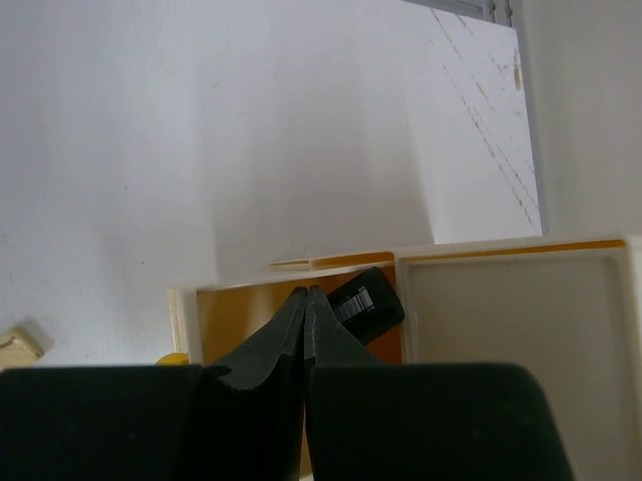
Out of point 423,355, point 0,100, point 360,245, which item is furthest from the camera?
point 360,245

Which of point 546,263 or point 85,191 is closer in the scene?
point 546,263

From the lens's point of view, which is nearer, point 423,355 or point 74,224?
point 423,355

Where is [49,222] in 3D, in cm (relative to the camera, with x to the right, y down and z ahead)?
(-16.5, -1.2, 23.7)

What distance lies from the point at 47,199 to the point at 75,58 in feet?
0.31

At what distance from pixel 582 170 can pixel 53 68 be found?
491mm

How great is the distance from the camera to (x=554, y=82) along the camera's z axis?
0.45 m

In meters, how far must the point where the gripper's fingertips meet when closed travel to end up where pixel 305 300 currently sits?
0.02

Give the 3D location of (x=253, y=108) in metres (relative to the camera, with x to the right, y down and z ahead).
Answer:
(-0.053, -0.102, 0.301)

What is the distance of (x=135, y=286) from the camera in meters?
0.26

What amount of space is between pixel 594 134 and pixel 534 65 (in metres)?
0.12

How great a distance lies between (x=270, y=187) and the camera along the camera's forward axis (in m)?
0.30

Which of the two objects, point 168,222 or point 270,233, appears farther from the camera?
point 270,233

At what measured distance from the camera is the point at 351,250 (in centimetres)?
33.1

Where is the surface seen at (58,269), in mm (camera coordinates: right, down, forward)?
(-160, 16, 237)

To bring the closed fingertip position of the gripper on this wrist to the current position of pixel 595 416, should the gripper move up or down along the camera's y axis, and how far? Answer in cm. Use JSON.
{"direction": "down", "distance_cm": 2.0}

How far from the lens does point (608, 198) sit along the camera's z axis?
410mm

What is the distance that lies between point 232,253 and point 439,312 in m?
0.18

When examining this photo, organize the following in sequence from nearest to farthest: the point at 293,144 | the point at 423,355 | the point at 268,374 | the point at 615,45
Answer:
1. the point at 268,374
2. the point at 423,355
3. the point at 293,144
4. the point at 615,45

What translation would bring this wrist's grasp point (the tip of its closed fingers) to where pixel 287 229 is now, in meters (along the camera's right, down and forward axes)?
(-0.022, -0.029, 0.157)

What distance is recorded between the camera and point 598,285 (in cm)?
8.7

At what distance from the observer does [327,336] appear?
95 millimetres

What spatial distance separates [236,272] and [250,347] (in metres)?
0.20

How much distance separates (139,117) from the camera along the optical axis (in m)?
0.27

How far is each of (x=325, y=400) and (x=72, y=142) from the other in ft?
0.91

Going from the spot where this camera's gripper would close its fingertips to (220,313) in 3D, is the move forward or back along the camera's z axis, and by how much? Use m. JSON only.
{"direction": "back", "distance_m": 0.023}

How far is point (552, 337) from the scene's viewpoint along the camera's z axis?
0.318 feet
